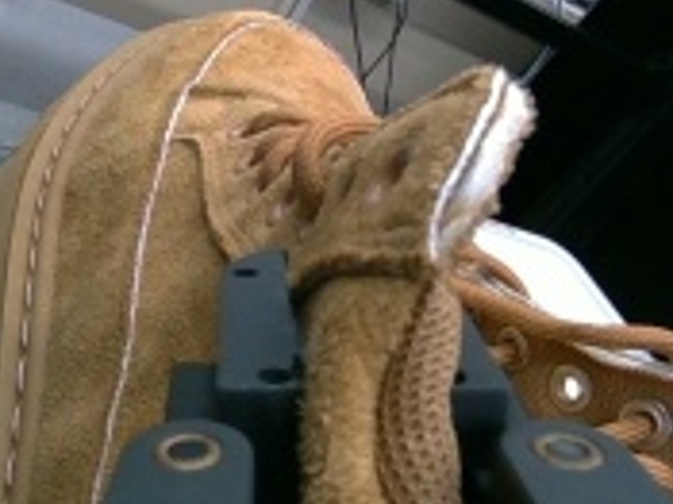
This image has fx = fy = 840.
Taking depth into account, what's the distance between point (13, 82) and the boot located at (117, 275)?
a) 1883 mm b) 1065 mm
a
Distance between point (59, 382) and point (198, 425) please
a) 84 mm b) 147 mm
a
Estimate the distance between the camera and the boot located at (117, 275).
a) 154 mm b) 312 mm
a
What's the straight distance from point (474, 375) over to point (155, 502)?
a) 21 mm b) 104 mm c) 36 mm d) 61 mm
c
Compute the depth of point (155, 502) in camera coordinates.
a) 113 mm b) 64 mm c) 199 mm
b
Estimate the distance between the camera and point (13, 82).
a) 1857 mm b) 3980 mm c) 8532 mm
a
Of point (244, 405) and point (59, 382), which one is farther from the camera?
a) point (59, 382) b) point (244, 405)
a
